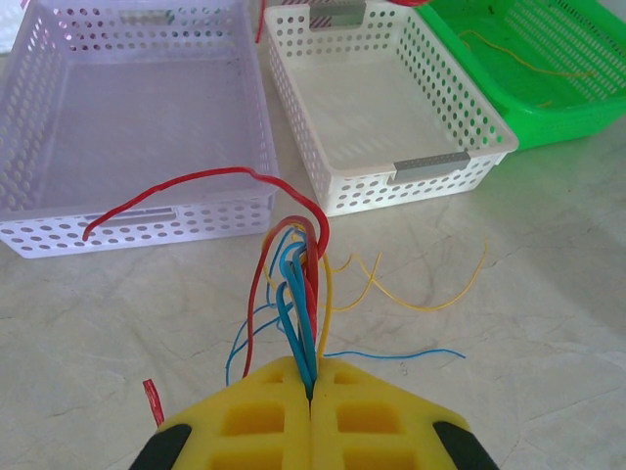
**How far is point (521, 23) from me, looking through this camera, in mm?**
around 629 millimeters

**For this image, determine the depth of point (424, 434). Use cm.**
around 6.0 centimeters

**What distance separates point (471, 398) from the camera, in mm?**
around 330 millimeters

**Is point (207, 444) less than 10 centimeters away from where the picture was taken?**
yes

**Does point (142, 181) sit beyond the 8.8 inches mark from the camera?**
yes

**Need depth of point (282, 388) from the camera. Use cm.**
around 7.6 centimeters

